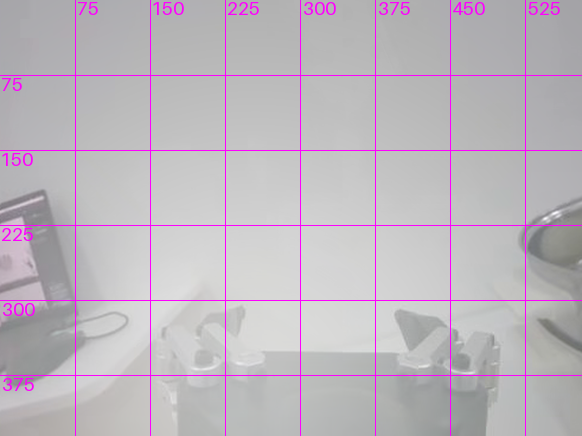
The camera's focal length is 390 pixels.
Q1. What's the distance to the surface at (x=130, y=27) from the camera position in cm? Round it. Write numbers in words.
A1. Seventy centimetres

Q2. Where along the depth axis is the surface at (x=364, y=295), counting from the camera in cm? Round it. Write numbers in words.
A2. Seventy-two centimetres

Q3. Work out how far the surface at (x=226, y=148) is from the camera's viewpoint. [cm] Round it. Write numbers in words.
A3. Seventy-one centimetres

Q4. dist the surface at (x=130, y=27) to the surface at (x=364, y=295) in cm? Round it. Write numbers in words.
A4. Sixty-four centimetres

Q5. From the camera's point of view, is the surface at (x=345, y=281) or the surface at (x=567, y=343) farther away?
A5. The surface at (x=345, y=281)

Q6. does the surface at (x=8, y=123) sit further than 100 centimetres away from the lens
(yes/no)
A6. No

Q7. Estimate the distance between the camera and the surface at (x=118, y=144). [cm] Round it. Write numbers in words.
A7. Seventy-four centimetres

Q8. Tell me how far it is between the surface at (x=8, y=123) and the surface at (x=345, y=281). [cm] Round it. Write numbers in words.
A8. Seventy-two centimetres

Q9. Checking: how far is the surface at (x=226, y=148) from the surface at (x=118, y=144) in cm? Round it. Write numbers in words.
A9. Twenty-one centimetres

